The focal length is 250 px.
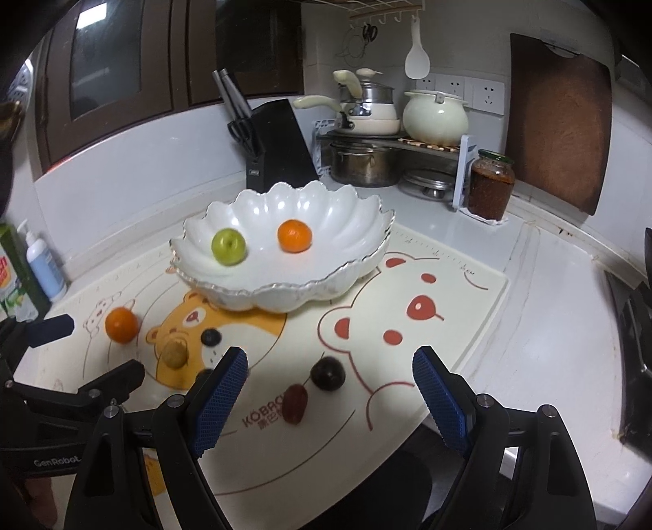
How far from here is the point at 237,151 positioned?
533 millimetres

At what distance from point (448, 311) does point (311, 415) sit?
184mm

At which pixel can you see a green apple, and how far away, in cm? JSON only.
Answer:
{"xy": [228, 246], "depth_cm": 29.5}

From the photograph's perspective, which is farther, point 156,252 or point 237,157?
point 237,157

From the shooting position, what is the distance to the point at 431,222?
44.4 cm

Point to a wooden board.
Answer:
[558, 122]

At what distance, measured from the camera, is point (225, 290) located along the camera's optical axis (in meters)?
0.20

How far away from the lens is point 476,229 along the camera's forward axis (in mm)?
427

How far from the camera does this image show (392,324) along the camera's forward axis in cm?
25.0

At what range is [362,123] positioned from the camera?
1.681ft

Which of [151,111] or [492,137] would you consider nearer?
[151,111]

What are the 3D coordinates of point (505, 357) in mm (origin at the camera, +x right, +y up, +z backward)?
(182, -79, -203)

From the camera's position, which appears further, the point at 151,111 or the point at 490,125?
the point at 490,125

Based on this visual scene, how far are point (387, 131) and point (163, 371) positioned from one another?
0.64m

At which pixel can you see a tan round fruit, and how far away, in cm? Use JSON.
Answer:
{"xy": [175, 352], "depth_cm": 20.1}

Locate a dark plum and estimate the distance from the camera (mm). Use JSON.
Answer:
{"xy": [328, 373], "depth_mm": 187}

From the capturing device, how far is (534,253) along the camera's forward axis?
0.36m

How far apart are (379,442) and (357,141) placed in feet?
1.94

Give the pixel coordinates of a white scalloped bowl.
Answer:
[350,261]

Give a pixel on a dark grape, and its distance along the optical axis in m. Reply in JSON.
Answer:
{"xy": [211, 337], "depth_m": 0.227}

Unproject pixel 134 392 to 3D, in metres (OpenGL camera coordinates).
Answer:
(-0.197, -0.113, -0.178)

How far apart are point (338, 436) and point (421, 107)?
595 mm

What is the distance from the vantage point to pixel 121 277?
334 mm
